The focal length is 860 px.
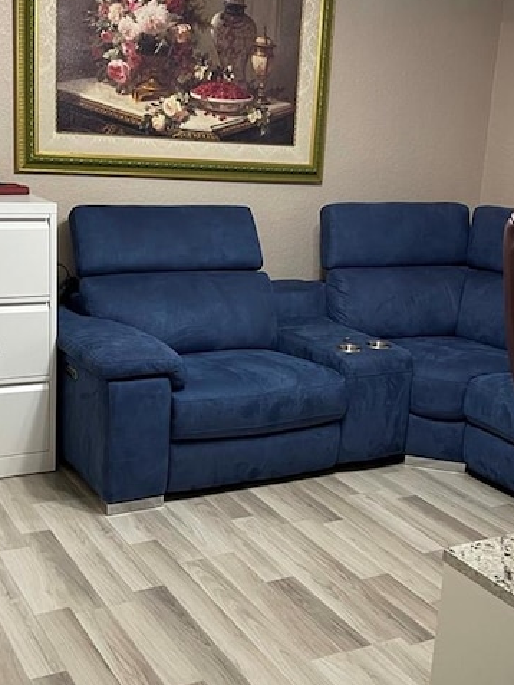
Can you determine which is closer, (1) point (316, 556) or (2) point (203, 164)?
(1) point (316, 556)

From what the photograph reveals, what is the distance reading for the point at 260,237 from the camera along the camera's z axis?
4.08 m

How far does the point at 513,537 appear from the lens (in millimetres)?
1303

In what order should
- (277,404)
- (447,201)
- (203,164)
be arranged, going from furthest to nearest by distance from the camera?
(447,201) > (203,164) > (277,404)

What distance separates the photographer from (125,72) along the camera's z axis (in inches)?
141

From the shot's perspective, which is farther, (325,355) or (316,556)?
(325,355)

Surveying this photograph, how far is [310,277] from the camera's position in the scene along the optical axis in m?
4.27

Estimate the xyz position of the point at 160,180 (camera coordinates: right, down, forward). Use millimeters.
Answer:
(-426, -714, 3786)

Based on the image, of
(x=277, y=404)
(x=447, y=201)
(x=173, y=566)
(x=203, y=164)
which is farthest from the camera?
(x=447, y=201)

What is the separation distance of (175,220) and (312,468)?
120cm

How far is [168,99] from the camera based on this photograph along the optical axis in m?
3.69

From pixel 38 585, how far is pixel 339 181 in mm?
2529

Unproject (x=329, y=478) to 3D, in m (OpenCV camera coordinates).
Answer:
(0.29, 0.54, 3.39)

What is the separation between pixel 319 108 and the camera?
4040 millimetres

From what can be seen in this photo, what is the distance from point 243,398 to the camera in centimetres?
304

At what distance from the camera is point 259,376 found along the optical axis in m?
3.16

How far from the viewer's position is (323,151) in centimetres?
411

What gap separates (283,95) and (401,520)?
2.03 m

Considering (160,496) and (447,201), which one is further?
(447,201)

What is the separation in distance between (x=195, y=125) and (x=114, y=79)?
1.34ft

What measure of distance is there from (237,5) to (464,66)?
1.34 m

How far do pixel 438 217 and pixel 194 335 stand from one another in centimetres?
150

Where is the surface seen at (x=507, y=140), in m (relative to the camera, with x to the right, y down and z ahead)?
(1.31, -1.06, 4.47)
